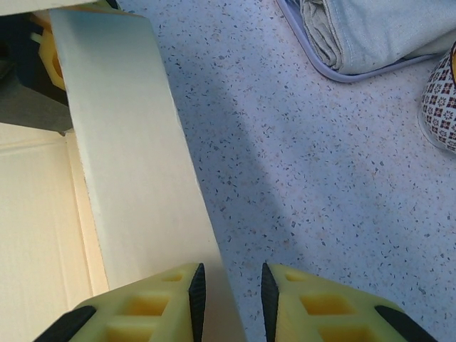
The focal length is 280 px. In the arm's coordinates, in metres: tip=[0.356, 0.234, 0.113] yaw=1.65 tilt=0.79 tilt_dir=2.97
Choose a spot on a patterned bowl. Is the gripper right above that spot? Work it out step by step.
Patterned bowl: at (437, 113)
Going straight down, the gripper lands at: (225, 275)
Gap right in the picture: about 0.192 m
Gap up in the picture: about 0.120 m
Picture right, in the arm's axes = (cos(yaw), sin(yaw)) = (cos(1.65), sin(1.65)) = (-0.079, 0.997)
Picture up, in the arm's axes = (-sin(yaw), cos(yaw)) = (-0.997, -0.079)
Move = gap right * picture right + gap up * picture up = 0.192 * (-0.079, 0.997) + 0.120 * (-0.997, -0.079) = (-0.135, 0.182) m
Goal = tip + move = (0.356, 0.234) + (-0.135, 0.182) = (0.221, 0.416) m
Distance to move = sqrt((-0.135)^2 + 0.182^2) = 0.227 m
Lined up (within 0.02 m)? 0.227 >= 0.02, so no
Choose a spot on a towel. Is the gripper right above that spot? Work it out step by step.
Towel: at (357, 35)
Going straight down, the gripper lands at: (225, 275)
Gap right in the picture: about 0.136 m
Gap up in the picture: about 0.198 m
Picture right, in the arm's axes = (cos(yaw), sin(yaw)) = (cos(1.65), sin(1.65)) = (-0.079, 0.997)
Picture up, in the arm's axes = (-sin(yaw), cos(yaw)) = (-0.997, -0.079)
Move = gap right * picture right + gap up * picture up = 0.136 * (-0.079, 0.997) + 0.198 * (-0.997, -0.079) = (-0.208, 0.120) m
Goal = tip + move = (0.356, 0.234) + (-0.208, 0.120) = (0.148, 0.354) m
Distance to move = sqrt((-0.208)^2 + 0.120^2) = 0.240 m
Lined up (within 0.02 m)? 0.240 >= 0.02, so no
